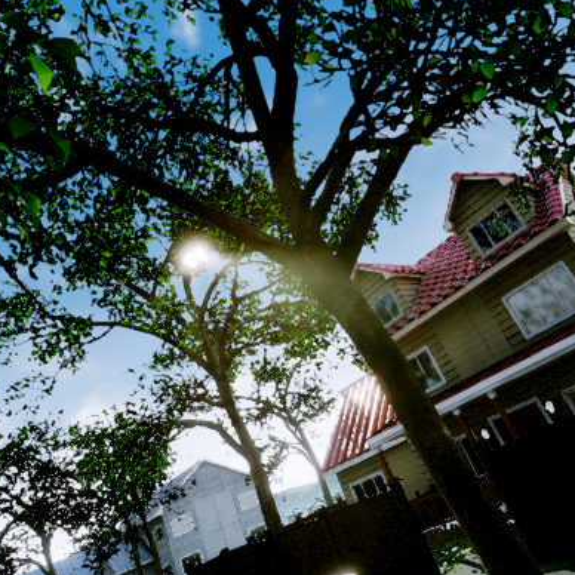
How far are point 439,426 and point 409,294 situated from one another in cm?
1106

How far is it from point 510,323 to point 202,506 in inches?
1447

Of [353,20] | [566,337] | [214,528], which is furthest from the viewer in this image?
[214,528]

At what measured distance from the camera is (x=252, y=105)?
8194 millimetres

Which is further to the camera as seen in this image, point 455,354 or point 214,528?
point 214,528

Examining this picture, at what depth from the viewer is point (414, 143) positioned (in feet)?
23.7

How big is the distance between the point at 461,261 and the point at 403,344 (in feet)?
11.4

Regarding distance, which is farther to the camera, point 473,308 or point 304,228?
point 473,308

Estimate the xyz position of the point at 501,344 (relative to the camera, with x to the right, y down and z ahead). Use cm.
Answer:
(644, 170, 1418)

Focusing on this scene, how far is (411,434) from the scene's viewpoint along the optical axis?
6607 mm

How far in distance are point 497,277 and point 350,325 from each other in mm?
9311

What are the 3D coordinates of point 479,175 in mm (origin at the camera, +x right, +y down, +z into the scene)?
(5861, -3415, 14371)

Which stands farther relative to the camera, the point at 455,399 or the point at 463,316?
the point at 463,316

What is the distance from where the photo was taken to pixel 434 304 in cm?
1541

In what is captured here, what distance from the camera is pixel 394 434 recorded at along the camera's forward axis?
1471 centimetres

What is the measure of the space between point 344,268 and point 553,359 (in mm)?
7060

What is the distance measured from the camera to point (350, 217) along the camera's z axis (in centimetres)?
1215

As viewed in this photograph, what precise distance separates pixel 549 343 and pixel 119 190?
10.6 metres

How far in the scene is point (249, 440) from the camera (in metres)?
20.7

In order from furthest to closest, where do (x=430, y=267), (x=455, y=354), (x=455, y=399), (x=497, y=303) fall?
(x=430, y=267) > (x=455, y=354) > (x=497, y=303) > (x=455, y=399)

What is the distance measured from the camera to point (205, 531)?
136 ft

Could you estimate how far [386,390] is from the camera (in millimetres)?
6898

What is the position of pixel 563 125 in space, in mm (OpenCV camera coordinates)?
(2560, -1502, 4354)
